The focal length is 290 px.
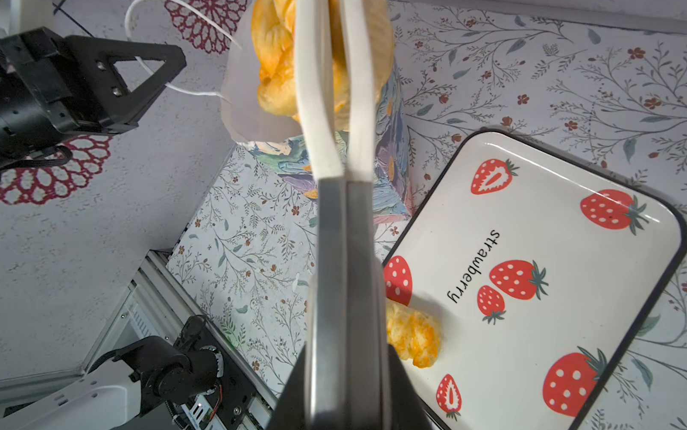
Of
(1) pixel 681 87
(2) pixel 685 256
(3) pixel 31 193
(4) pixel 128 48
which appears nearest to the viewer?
(4) pixel 128 48

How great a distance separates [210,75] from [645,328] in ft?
2.620

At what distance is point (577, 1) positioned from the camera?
434mm

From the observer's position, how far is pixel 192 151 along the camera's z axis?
2.165 feet

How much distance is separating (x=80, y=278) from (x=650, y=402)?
35.41 inches

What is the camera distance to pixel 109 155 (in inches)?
21.27

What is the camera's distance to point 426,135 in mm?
473

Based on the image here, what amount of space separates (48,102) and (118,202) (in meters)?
0.453

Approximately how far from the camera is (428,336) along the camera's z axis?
35.7 centimetres

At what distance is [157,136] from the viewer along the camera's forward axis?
0.589 m

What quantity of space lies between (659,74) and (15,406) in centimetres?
119.4

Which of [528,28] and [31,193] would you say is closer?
[528,28]

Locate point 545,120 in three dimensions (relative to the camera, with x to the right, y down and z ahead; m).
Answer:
(0.294, -0.130, 0.403)

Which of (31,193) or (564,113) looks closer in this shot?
(564,113)

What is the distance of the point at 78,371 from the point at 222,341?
1.339 feet

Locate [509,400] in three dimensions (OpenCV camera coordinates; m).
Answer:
(0.197, 0.204, 0.346)

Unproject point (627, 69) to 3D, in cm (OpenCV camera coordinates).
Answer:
(39.2, -18.8, 37.5)

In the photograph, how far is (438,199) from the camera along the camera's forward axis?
1.420 ft

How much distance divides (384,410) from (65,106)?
0.285 metres

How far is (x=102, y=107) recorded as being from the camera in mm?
239

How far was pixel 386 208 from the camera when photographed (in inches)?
15.45

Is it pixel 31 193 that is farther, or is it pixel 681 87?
pixel 31 193

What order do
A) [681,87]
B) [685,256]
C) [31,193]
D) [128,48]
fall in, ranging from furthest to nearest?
[31,193] → [681,87] → [685,256] → [128,48]
